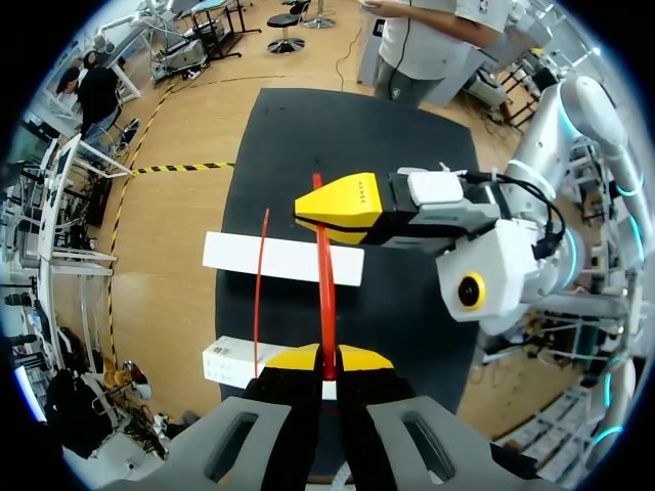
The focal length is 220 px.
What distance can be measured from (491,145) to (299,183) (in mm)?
2108

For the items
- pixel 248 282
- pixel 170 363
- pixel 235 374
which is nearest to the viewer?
pixel 235 374

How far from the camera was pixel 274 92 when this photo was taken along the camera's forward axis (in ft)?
1.59

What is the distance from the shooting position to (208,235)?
0.34m

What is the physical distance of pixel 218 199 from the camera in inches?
47.32

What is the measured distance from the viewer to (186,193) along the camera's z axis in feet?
3.88

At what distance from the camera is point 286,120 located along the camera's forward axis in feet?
1.58

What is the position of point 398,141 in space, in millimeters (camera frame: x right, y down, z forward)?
(176, -297, 505)

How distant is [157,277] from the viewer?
3.678ft

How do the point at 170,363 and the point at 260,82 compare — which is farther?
the point at 260,82

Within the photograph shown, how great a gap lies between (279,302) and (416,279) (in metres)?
0.31

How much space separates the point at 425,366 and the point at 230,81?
2.25 m

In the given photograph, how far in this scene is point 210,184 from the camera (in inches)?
47.39

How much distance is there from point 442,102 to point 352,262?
1.93 metres

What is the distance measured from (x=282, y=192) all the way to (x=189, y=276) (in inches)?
42.50

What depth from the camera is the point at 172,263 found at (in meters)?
1.14

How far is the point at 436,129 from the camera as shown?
52.5cm

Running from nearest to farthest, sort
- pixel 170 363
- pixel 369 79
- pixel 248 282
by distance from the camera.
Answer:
pixel 248 282 < pixel 170 363 < pixel 369 79

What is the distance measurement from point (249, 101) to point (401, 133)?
4.597ft

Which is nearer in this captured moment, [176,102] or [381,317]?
[381,317]

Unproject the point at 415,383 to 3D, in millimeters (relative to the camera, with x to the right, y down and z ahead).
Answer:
(213, 338, 459)

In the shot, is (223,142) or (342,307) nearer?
(342,307)

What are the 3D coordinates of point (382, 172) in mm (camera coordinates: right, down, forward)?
(121, -196, 492)
